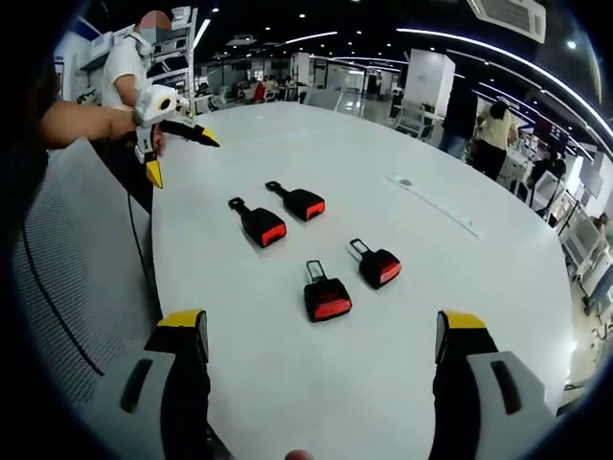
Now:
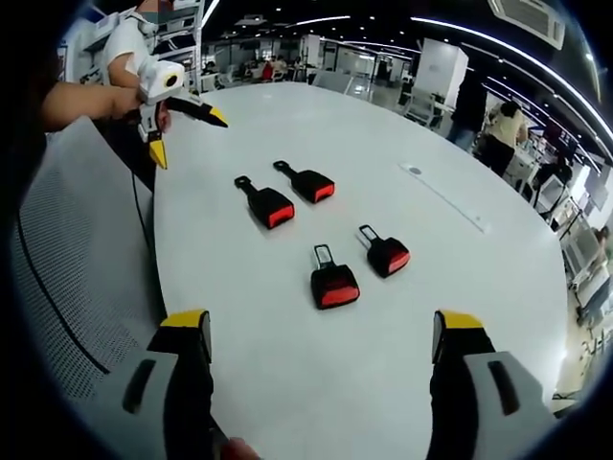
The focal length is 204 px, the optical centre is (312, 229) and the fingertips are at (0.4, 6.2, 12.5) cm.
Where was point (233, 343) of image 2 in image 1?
[230, 358]
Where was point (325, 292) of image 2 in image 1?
[318, 305]
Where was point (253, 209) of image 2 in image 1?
[247, 229]
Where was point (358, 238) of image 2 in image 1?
[349, 251]
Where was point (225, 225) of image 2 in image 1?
[220, 245]
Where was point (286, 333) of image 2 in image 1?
[282, 346]
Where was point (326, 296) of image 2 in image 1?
[319, 309]
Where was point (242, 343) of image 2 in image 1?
[239, 357]
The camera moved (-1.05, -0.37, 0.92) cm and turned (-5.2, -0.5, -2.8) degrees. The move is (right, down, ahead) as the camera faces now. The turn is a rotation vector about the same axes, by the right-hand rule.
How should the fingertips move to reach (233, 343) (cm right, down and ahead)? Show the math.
Match in image 1: (230, 358)
Lens distortion: too large to triangulate
Depth by eye ≈ 19.2 cm
Right of the camera ≈ -9.0 cm
Down from the camera ≈ 12.9 cm
From the fingertips = (right, down, depth) - fingertips = (-9.0, 12.9, 19.2) - (0.4, 6.2, 12.5) = (-9.4, 6.7, 6.7) cm
Between the fingers? no
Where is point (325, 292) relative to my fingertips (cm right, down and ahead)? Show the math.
Match in image 1: (318, 305)
Lens distortion: small
Without the rotation = (318, 305) rotated by (5.2, 0.5, 2.8) degrees = (316, 285)
Disparity in x = 316 - 325 = -9 px, too small to triangulate
Depth by eye ≈ 22.3 cm
Right of the camera ≈ 1.5 cm
Down from the camera ≈ 7.1 cm
From the fingertips = (right, down, depth) - fingertips = (1.5, 7.1, 22.3) - (0.4, 6.2, 12.5) = (1.1, 0.9, 9.8) cm
Between the fingers? no
